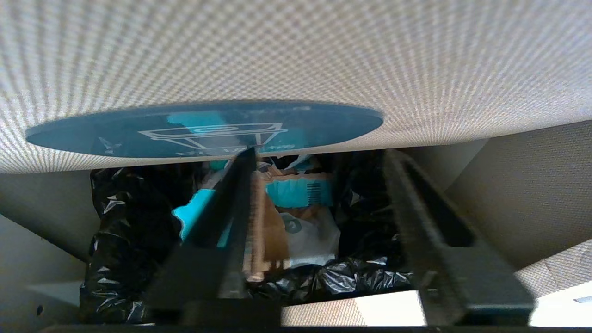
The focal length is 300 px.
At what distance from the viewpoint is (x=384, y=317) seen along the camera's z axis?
0.17 metres
